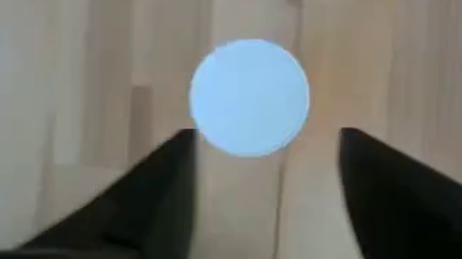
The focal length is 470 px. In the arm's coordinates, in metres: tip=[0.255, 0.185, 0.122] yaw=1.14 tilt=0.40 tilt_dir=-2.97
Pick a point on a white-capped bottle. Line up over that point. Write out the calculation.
White-capped bottle: pixel (251, 99)
Going straight down, the gripper lands at: (304, 118)
Gap right in the picture ≈ -0.019 m
Gap up in the picture ≈ 0.007 m
Picture right, in the arm's axes = (cos(yaw), sin(yaw)) = (cos(1.14), sin(1.14)) = (0.418, 0.909)
Picture up, in the arm's axes = (-sin(yaw), cos(yaw)) = (-0.909, 0.418)
Move = gap right · picture right + gap up · picture up = -0.019 · (0.418, 0.909) + 0.007 · (-0.909, 0.418) = (-0.014, -0.014) m
Target = tip + move = (0.255, 0.185) + (-0.014, -0.014) = (0.241, 0.171) m
Distance to move = √((-0.014)² + (-0.014)²) = 0.01980 m
Already lined up (within 0.02 m)? 0.01980 < 0.02, so yes
